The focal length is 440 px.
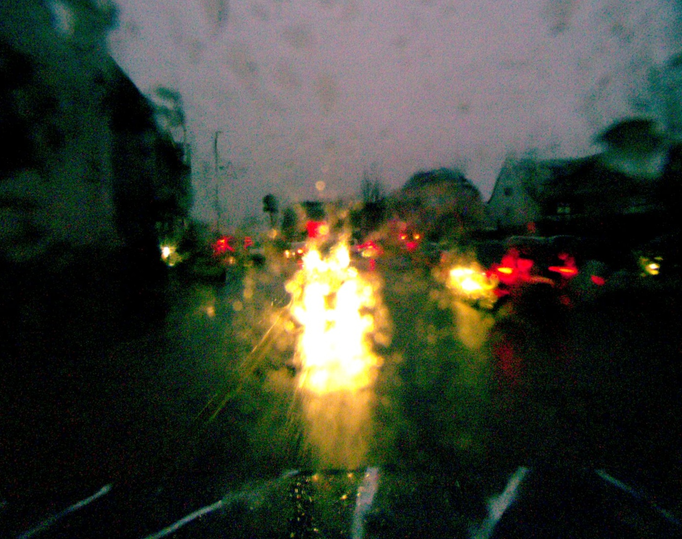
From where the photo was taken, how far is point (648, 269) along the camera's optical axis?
15.1m

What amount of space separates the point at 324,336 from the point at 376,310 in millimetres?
2985

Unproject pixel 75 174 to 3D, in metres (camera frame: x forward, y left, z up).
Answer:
(6.03, 3.41, 1.24)

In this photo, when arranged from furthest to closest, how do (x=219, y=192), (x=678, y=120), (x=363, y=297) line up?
(x=219, y=192) → (x=363, y=297) → (x=678, y=120)

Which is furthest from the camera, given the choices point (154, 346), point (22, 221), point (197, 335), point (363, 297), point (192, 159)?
point (192, 159)

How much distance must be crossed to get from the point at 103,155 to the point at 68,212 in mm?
1055

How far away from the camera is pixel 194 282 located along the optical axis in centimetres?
1940

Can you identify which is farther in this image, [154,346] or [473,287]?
[473,287]

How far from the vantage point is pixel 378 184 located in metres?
37.1

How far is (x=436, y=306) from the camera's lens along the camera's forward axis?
11046mm

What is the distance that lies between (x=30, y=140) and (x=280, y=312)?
6.69 meters

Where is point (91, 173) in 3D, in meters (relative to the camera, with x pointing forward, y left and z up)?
(6.27, 3.36, 1.31)

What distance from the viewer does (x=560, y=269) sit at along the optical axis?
8.11 meters

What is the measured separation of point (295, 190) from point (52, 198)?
46.6 meters

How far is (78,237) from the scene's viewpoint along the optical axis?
611 cm

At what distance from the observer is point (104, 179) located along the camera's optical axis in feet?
21.4

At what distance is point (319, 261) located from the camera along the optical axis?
64.0 feet

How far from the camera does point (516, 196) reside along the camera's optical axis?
61.9m

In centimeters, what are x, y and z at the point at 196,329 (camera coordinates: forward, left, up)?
(874, 267, -112)

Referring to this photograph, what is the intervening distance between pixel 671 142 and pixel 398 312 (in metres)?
6.87

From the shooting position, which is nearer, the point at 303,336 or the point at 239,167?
the point at 303,336

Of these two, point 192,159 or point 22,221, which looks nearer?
point 22,221

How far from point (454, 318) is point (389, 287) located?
265 inches
